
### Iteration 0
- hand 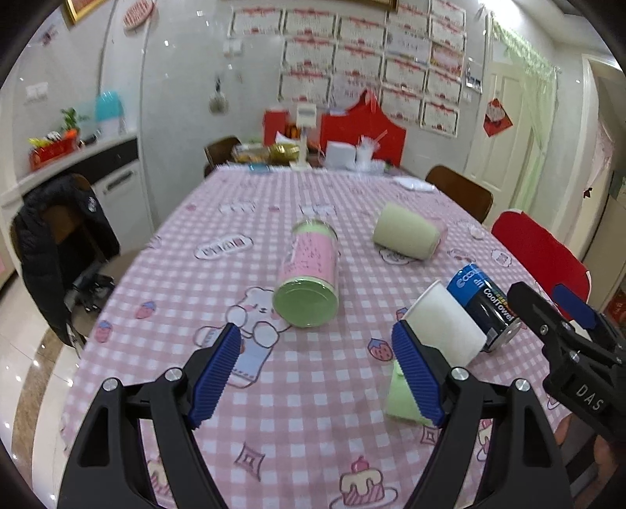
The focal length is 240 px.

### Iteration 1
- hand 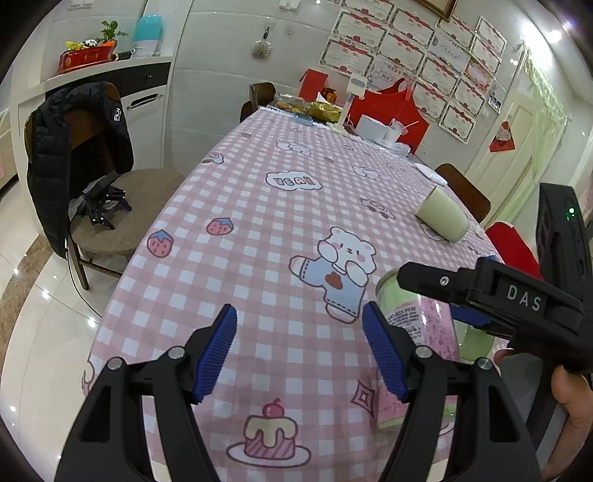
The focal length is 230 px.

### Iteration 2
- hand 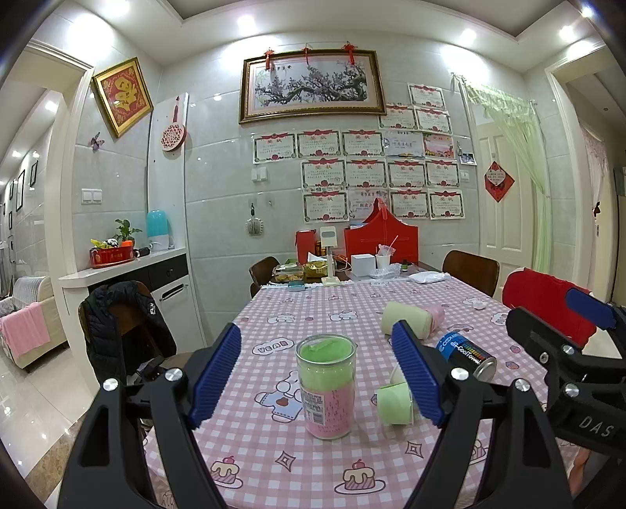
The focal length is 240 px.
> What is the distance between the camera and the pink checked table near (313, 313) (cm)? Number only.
70.3
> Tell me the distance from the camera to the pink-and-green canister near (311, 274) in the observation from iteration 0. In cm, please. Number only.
23.2
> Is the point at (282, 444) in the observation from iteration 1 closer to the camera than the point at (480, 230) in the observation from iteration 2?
yep
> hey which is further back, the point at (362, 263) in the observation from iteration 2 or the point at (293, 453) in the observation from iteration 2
point at (362, 263) in the observation from iteration 2
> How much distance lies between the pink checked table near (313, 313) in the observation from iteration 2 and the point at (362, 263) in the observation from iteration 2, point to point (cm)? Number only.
47.7
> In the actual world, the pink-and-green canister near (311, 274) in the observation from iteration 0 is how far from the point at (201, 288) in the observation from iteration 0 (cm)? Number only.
15.6
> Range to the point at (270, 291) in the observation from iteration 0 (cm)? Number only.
30.1
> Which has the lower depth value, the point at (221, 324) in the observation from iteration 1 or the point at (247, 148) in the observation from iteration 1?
point at (221, 324) in the observation from iteration 1
